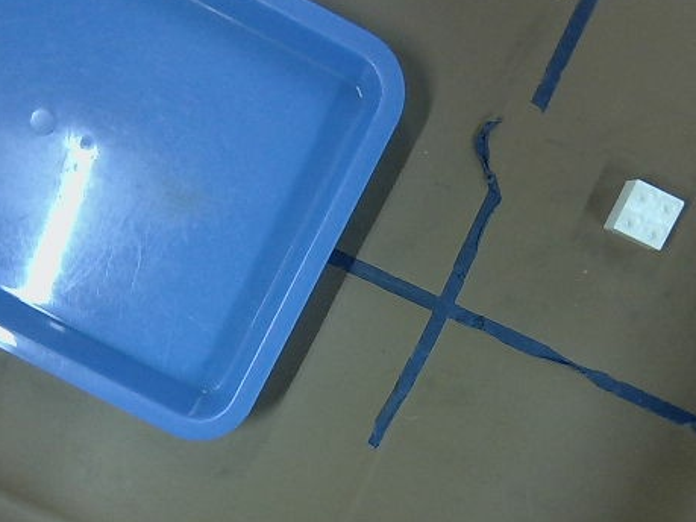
To move the blue tray @ (129, 144) toward the frame edge it is already nearest, should the wrist yaw left or right? right
Would taping a card over the left half of the image leave the blue tray @ (129, 144) mostly uncovered? no
